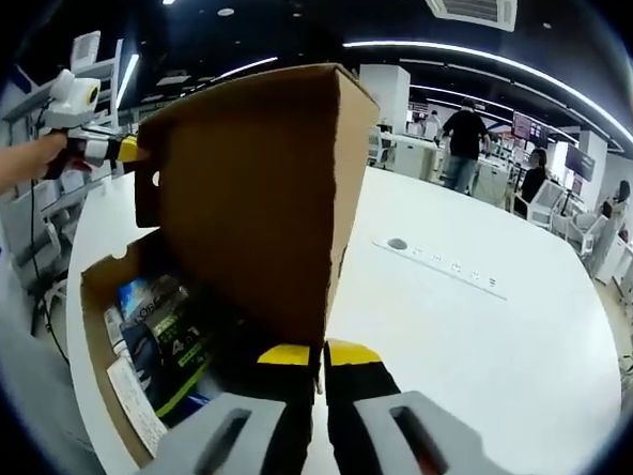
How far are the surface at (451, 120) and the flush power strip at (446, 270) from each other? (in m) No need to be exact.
The real-world distance between the surface at (451, 120) and the flush power strip at (446, 270) is approximately 2.6m.

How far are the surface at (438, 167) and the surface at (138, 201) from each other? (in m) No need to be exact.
The real-world distance between the surface at (438, 167) and the surface at (138, 201) is approximately 3.5m.

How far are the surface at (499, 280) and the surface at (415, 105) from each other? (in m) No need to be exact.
The real-world distance between the surface at (499, 280) and the surface at (415, 105) is approximately 6.7m.

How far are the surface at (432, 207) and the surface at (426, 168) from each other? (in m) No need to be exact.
The real-world distance between the surface at (432, 207) and the surface at (426, 168) is approximately 2.7m.

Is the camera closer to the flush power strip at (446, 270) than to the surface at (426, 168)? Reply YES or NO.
YES

